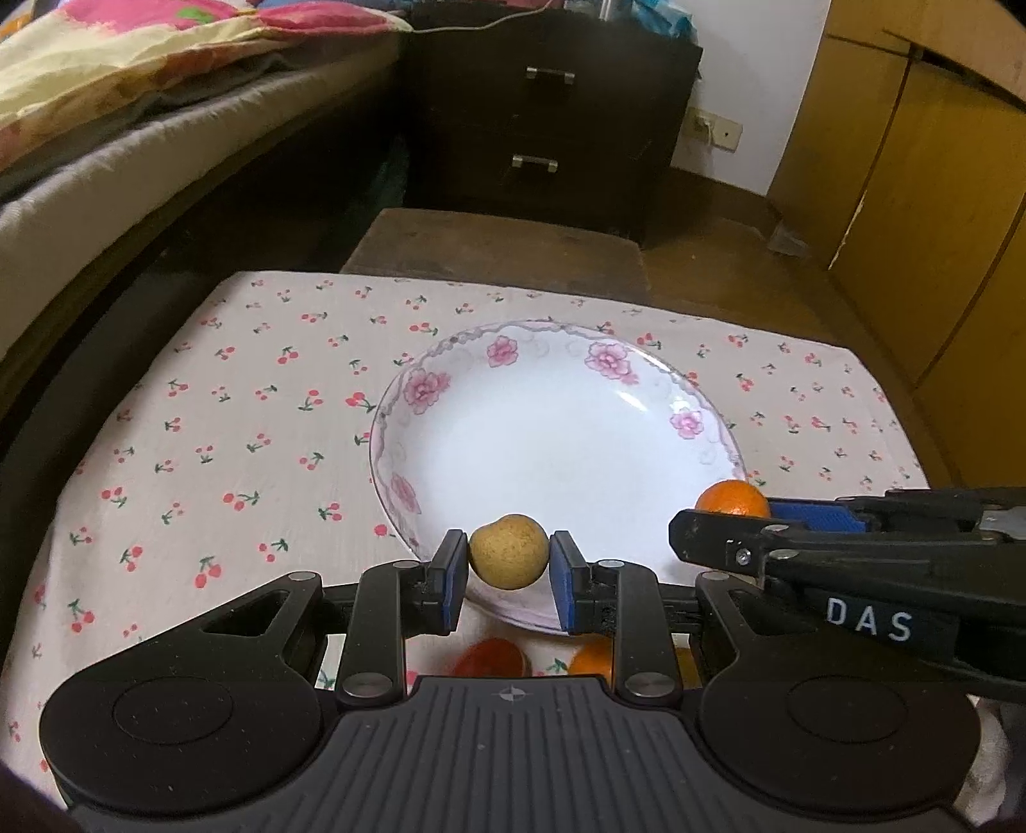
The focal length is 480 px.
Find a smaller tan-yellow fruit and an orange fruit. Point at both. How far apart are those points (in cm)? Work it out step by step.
Smaller tan-yellow fruit: pixel (511, 548), depth ≈ 14.4 cm
Orange fruit: pixel (728, 496), depth ≈ 16.2 cm
Difference across the image ≈ 8.0 cm
Depth difference = 16.2 - 14.4 = 1.8 cm
Straight-line distance = √(difference across the image² + depth difference²) = √(8.0² + 1.8²) = 8.2 cm
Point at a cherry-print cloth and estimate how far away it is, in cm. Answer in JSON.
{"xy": [226, 475], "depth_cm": 21.9}
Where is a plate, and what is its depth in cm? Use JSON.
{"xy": [564, 426], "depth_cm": 26.9}
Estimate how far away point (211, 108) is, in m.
0.26
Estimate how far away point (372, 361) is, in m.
0.29
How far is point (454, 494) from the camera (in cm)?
22.9
